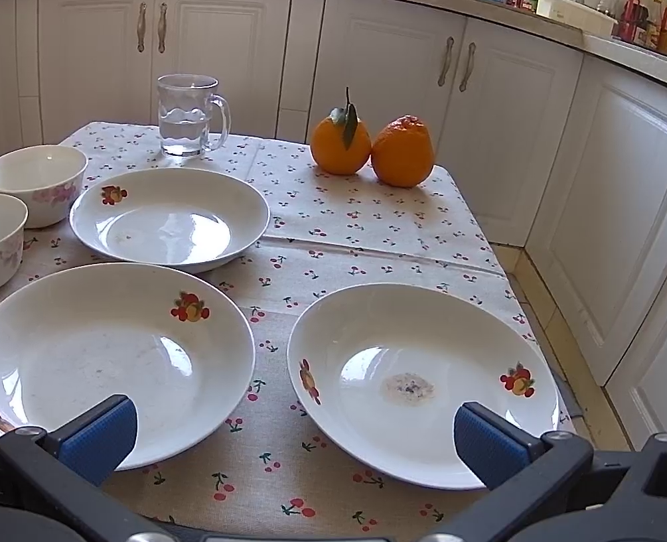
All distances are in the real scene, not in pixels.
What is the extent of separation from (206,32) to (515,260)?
46.67 inches

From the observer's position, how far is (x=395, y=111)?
1.325 m

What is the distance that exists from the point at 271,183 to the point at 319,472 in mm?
392

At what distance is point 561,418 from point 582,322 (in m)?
0.964

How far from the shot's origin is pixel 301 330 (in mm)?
314

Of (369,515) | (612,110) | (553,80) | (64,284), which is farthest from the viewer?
(553,80)

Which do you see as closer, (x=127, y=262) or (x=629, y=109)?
(x=127, y=262)

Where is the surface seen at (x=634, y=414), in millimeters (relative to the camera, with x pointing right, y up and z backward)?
(655, -300, -893)

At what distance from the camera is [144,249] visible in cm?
40.7

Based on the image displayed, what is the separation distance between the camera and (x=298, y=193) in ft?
1.868

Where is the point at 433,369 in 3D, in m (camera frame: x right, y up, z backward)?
(0.071, -0.069, -0.340)

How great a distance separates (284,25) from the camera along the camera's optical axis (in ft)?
3.900

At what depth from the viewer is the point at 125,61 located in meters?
1.217

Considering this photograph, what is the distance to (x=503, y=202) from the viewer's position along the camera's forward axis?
1.473 m

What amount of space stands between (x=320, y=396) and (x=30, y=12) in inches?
56.87

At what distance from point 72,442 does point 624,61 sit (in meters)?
1.266

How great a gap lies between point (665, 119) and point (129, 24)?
135.3cm

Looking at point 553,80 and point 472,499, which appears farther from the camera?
point 553,80

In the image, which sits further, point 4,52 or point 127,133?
point 4,52

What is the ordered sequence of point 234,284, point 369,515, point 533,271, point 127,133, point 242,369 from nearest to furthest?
point 369,515, point 242,369, point 234,284, point 127,133, point 533,271

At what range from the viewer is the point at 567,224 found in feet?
4.248

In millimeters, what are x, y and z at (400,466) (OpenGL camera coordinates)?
(40, -111, -266)

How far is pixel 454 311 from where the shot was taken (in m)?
0.371
